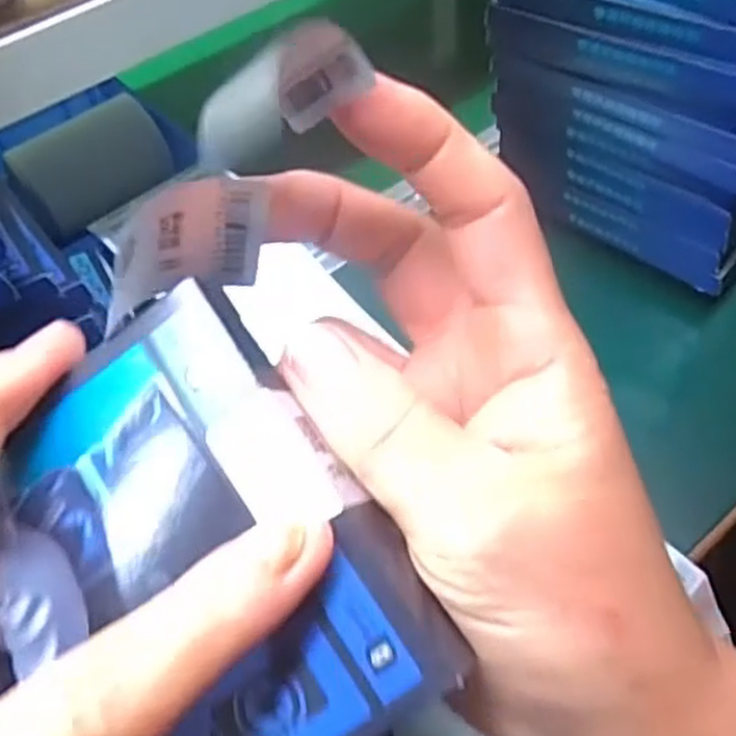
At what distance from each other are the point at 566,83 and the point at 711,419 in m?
0.235

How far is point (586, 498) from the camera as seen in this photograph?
164mm

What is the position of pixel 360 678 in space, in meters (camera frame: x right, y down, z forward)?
(-0.001, 0.057, 0.155)

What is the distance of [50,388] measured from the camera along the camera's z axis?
0.584 ft

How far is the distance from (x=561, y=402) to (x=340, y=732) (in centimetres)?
7.7

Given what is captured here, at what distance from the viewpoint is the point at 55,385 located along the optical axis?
179 mm

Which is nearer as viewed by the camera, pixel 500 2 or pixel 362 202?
pixel 362 202

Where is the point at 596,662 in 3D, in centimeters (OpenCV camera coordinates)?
(4.4, 5.7, 15.9)

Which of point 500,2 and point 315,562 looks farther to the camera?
point 500,2

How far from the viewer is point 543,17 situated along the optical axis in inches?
17.31

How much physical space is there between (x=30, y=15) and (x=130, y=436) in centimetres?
30.2

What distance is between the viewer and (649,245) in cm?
51.9

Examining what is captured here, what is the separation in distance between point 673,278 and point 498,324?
0.404 m

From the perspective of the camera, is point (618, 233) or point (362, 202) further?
point (618, 233)

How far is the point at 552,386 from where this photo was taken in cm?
17.3

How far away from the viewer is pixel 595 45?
0.434 metres

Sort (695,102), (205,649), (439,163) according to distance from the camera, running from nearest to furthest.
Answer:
(205,649), (439,163), (695,102)

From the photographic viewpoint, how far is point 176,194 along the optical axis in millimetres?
178

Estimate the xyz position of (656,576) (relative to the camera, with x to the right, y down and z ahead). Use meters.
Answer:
(0.060, 0.043, 0.169)

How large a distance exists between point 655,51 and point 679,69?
1.5 cm

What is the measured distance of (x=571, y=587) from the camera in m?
0.158

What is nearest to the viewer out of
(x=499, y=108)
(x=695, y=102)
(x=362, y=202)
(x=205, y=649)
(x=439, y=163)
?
(x=205, y=649)

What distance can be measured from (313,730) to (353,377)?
68 mm
